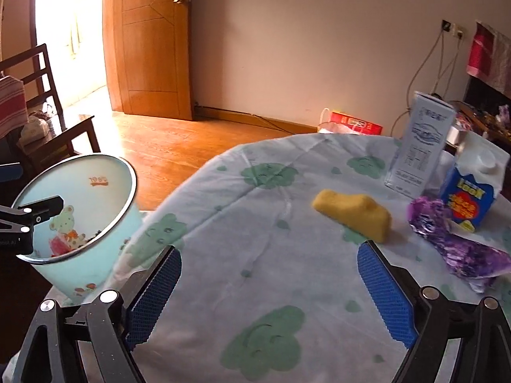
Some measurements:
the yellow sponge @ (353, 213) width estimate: 3.8 cm
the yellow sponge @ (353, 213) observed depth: 22.5 cm
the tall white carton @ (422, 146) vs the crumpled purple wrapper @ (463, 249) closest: the crumpled purple wrapper
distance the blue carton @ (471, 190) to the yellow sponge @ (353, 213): 17.1 cm
